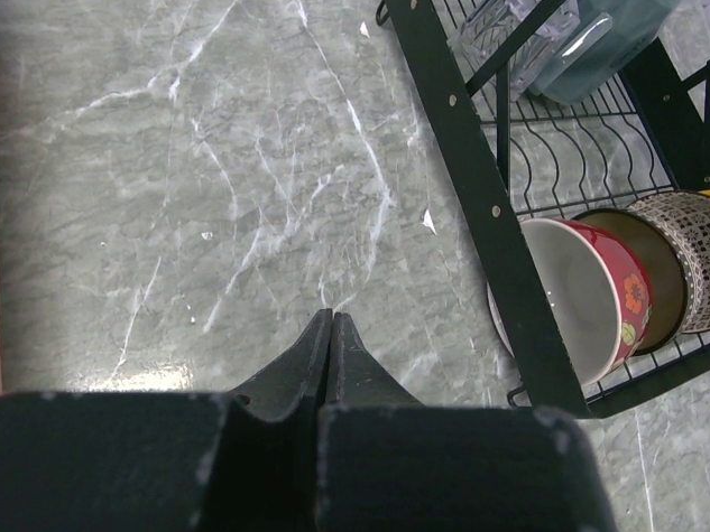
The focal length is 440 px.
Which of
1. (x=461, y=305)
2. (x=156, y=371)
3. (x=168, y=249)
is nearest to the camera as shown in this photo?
(x=156, y=371)

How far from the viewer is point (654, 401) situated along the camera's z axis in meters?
0.394

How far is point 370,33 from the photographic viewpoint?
1.355 ft

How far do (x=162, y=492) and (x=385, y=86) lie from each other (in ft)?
1.351

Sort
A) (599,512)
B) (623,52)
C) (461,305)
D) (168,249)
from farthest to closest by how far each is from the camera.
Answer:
(623,52)
(461,305)
(168,249)
(599,512)

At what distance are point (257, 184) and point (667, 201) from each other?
12.23 inches

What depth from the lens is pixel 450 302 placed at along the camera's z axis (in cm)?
35.2

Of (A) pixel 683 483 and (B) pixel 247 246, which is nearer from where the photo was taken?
(B) pixel 247 246

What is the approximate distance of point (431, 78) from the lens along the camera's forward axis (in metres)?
0.359

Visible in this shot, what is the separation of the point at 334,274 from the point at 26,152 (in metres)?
0.217

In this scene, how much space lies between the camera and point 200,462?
0.032m

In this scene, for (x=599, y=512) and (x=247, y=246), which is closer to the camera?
(x=599, y=512)

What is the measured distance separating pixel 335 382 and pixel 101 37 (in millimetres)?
353

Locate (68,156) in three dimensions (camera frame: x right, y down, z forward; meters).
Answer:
(-0.190, -0.073, 0.287)

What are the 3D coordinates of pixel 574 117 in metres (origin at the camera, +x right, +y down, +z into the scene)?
(0.222, -0.151, 0.442)

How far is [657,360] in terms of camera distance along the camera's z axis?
0.399 m

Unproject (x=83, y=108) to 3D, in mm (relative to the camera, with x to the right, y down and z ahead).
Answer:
(-188, -109, 300)

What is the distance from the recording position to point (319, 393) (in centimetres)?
8.2

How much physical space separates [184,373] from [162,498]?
10.43 inches

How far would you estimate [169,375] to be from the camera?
0.268 metres

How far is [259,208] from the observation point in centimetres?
32.2

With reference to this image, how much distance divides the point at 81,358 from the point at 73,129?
0.155 m

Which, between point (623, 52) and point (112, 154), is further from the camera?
point (623, 52)
